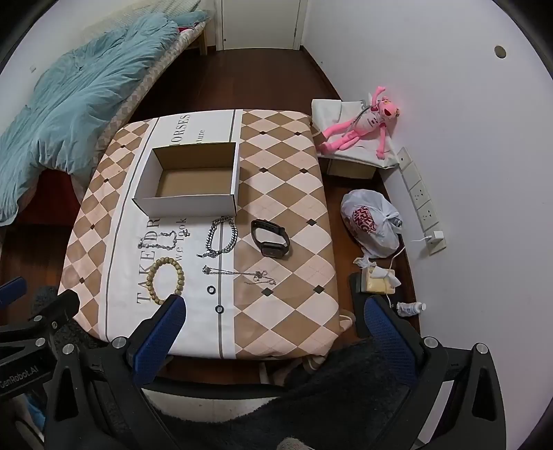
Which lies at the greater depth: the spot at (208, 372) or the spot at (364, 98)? The spot at (364, 98)
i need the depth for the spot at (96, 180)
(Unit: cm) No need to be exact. 39 centimetres
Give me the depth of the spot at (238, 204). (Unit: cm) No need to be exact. 39 centimetres
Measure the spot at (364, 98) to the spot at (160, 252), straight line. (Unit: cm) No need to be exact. 119 centimetres
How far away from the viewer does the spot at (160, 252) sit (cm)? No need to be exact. 34 centimetres
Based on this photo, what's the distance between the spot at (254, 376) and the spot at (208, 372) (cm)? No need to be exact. 17 centimetres
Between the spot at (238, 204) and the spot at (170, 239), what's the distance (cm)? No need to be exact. 14 centimetres
